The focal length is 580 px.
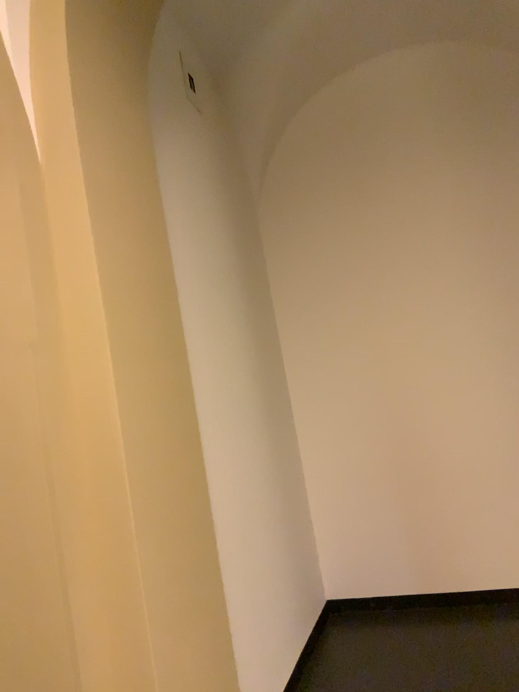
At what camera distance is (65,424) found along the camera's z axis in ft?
5.23

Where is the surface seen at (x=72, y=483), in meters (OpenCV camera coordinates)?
(-0.51, 0.40, 1.59)

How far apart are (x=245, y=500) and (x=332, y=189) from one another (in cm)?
232

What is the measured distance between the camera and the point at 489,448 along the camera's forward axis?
3707 millimetres

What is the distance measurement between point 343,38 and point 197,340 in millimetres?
2494

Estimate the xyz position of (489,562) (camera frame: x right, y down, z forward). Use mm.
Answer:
(1470, 1424, 3684)

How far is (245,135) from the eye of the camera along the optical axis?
4.01 m

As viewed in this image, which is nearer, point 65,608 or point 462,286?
point 65,608

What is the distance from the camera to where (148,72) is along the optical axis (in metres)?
2.28

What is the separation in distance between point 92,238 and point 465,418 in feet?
9.47

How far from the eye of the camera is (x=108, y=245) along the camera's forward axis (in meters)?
1.77

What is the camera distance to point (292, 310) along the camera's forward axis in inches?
163

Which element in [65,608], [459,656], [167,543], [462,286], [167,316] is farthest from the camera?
[462,286]

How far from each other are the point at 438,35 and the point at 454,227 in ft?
4.27

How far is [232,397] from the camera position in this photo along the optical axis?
119 inches

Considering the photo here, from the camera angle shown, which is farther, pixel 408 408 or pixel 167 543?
pixel 408 408

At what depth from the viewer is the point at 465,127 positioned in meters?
3.86

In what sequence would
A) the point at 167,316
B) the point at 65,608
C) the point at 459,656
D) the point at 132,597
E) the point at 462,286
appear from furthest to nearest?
the point at 462,286 → the point at 459,656 → the point at 167,316 → the point at 132,597 → the point at 65,608

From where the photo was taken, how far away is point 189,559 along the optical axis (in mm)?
1873

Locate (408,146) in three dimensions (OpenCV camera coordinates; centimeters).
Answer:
(103, -132, 397)

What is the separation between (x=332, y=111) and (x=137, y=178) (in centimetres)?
249

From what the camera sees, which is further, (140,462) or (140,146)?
(140,146)

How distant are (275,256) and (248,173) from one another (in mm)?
619
